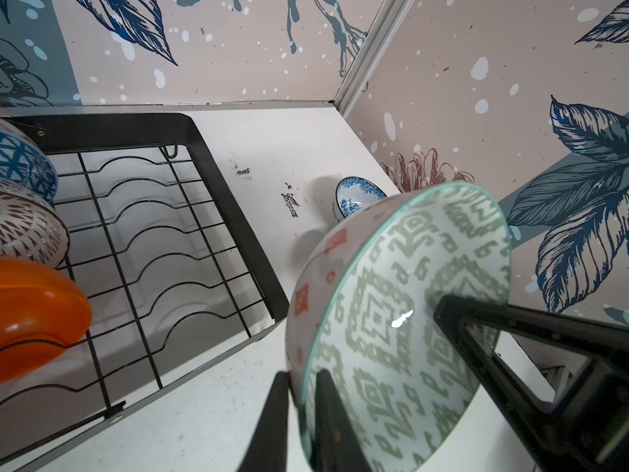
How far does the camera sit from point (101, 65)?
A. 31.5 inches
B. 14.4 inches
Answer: B
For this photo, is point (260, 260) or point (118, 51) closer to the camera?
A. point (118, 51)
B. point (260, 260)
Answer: B
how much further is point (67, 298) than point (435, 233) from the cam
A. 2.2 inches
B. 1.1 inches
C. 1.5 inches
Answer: A
